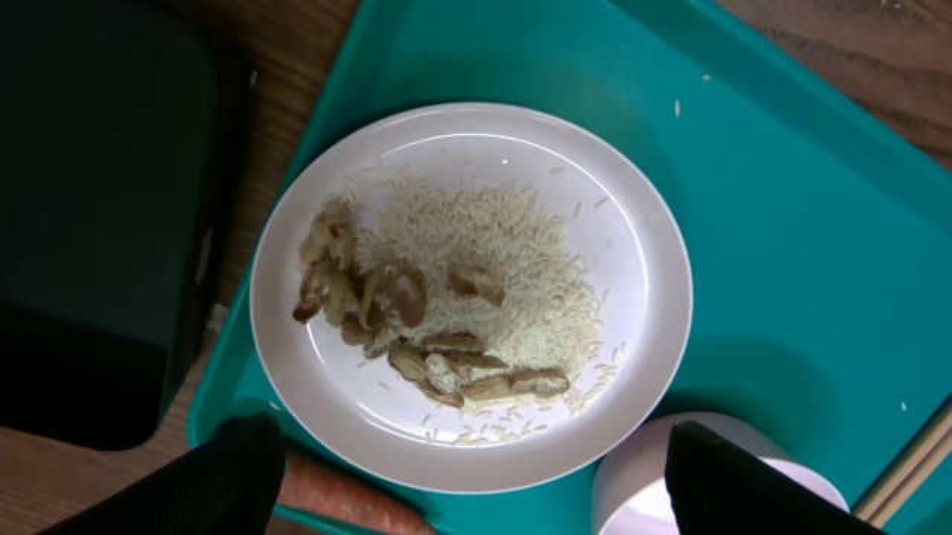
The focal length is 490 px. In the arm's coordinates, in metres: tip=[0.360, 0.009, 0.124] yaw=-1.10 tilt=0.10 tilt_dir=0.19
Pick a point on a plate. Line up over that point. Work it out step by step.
Plate: at (470, 146)
Where the gripper would land: (468, 256)
Error right in the picture ≈ 0.001 m
Error up in the picture ≈ 0.043 m
Picture right, in the arm's axes = (cos(yaw), sin(yaw)) = (cos(-1.10), sin(-1.10)) = (0.454, -0.891)
Picture up, in the arm's axes = (-sin(yaw), cos(yaw)) = (0.891, 0.454)
Move = error right · picture right + error up · picture up = 0.001 · (0.454, -0.891) + 0.043 · (0.891, 0.454) = (0.039, 0.019) m
Goal = tip + move = (0.360, 0.009) + (0.039, 0.019) = (0.399, 0.028) m
Distance to move = √(0.039² + 0.019²) = 0.043 m
Lined up before the move (within 0.02 m)? 0.043 ≥ 0.02, so no
